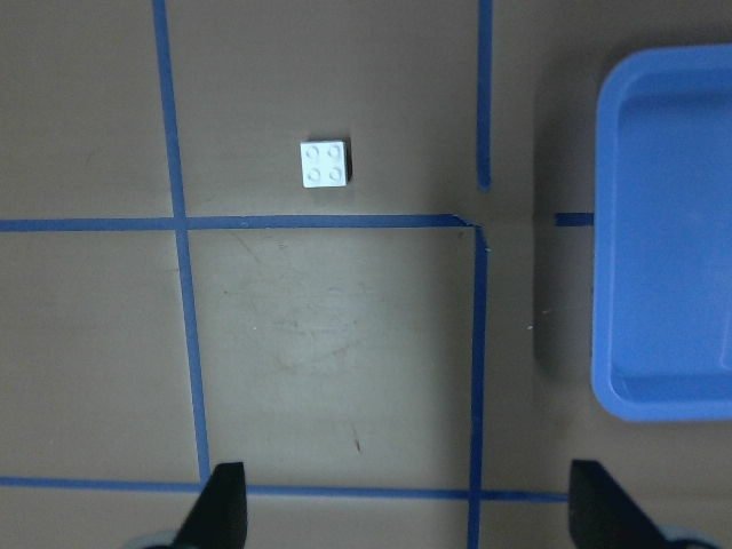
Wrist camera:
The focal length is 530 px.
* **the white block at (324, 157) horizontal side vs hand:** Left.
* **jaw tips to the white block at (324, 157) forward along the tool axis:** 25.1 centimeters.
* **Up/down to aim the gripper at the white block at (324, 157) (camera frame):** Up.
